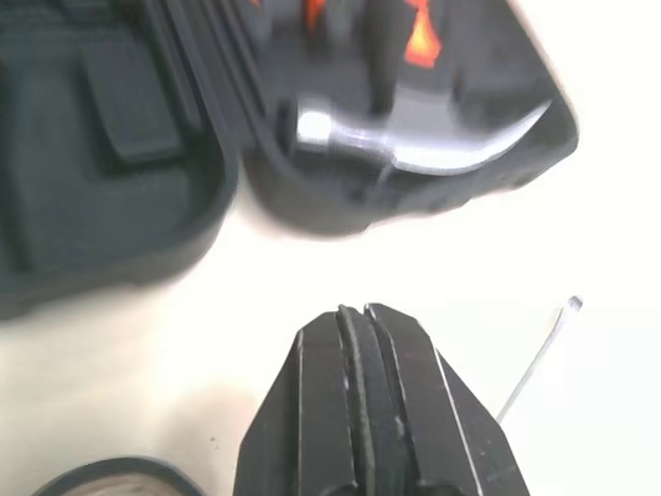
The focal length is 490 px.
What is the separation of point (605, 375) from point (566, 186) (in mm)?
89

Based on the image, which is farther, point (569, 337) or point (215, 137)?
point (569, 337)

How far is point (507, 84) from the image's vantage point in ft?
0.69

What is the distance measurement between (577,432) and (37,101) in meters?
0.22

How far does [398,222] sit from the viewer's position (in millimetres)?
194

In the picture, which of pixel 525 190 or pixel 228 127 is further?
pixel 525 190

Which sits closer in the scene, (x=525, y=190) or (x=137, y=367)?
(x=137, y=367)

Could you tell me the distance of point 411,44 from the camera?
0.635ft

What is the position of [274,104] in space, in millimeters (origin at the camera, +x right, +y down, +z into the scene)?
(-19, -49, 168)

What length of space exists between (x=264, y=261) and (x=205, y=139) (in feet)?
0.15

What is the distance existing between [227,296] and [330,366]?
0.322ft

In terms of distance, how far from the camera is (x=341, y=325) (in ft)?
0.26

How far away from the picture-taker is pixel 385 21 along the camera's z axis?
201mm

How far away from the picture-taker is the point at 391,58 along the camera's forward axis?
0.628 feet

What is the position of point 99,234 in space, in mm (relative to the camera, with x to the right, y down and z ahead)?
(-71, -4, 148)

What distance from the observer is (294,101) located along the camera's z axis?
0.17m

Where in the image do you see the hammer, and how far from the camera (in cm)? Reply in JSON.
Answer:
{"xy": [425, 143], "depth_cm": 17.9}

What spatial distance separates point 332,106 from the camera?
0.580ft
